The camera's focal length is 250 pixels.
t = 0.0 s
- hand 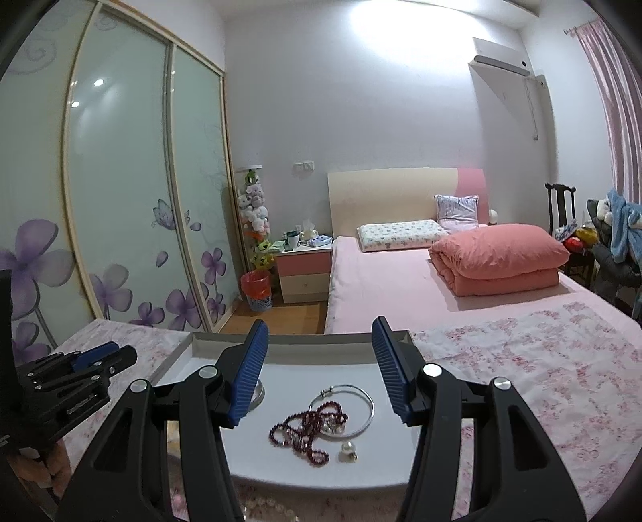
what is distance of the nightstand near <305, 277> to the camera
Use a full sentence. The distance between the lens and the nightstand near <305, 277> is 196.2cm.
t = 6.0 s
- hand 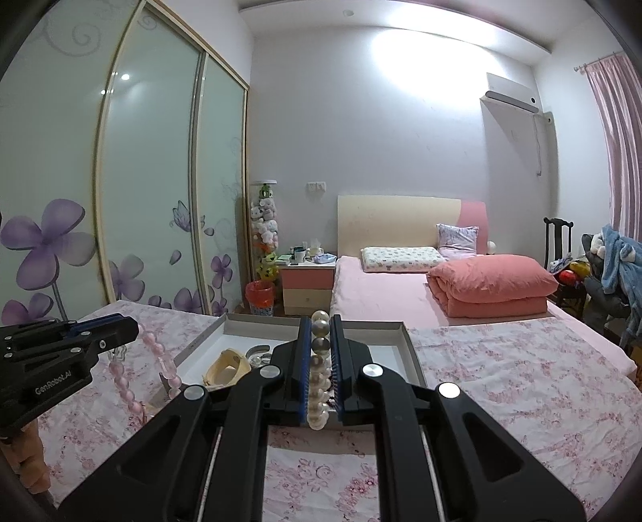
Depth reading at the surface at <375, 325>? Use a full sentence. The image puts the surface at <375, 325> at a depth of 40.2cm.
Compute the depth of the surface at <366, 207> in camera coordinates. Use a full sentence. The surface at <366, 207> lies at roughly 213.6cm from the camera.
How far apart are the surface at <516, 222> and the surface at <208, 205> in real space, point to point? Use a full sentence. The direct distance between the surface at <516, 222> and the surface at <208, 205> works out to 291.1cm.
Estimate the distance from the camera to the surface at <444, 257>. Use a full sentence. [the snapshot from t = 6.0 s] The range from the camera to the surface at <444, 257> is 182.2cm.
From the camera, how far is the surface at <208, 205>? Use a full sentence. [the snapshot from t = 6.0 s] The distance from the camera to the surface at <208, 205> comes out to 164.2cm.
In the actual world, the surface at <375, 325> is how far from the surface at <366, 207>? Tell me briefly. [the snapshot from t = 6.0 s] Straight-line distance, the surface at <375, 325> to the surface at <366, 207>: 185.5cm.
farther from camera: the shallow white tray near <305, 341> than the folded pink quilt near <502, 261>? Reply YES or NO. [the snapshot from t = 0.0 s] NO
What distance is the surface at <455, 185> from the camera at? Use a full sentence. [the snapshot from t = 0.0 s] The scene depth at the surface at <455, 185> is 187.6cm.
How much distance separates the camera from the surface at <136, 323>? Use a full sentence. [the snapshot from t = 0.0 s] The surface at <136, 323> appears at a camera distance of 95.3cm.
